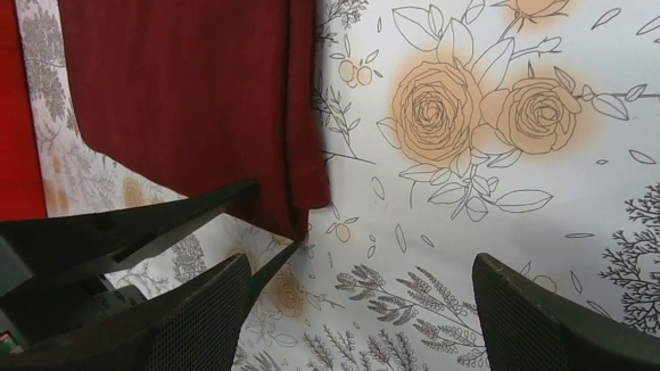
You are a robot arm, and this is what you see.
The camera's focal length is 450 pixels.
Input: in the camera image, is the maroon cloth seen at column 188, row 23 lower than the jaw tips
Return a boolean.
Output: False
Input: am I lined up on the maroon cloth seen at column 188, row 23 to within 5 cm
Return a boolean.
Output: False
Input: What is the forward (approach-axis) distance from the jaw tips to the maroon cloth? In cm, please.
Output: 13.9
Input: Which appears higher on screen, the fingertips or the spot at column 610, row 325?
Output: The fingertips
